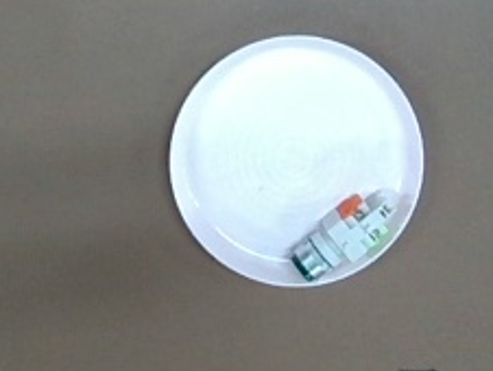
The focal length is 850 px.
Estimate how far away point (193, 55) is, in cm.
62.8
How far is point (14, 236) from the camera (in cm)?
64.3
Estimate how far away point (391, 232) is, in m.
0.611
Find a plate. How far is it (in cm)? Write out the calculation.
Position in the image: (295, 123)
Edges: (171, 161), (422, 161)
Span in the image = 422 - 171 = 251 px
True span ≈ 18.3 cm
Depth = focal length * true span / span in the image = 850 * 18.3 / 251 = 62.0 cm
